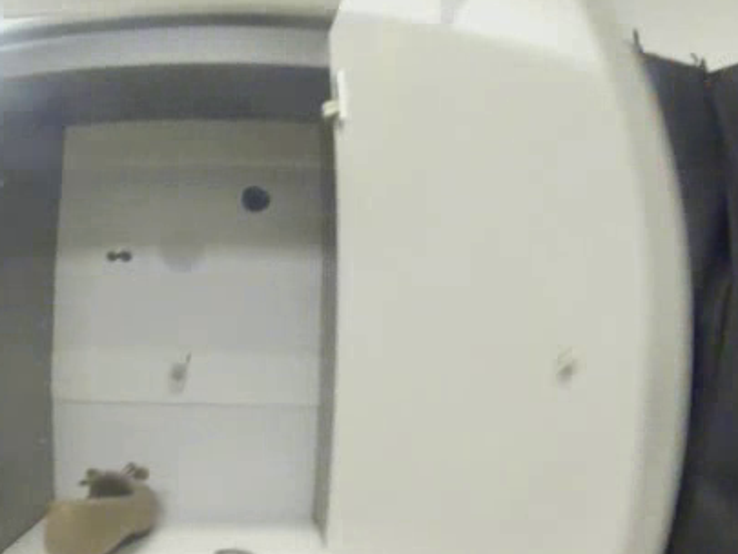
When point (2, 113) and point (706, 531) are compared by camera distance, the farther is point (706, 531).
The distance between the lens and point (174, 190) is 78 cm.
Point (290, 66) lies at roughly 57 cm from the camera.
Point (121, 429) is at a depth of 69 cm.
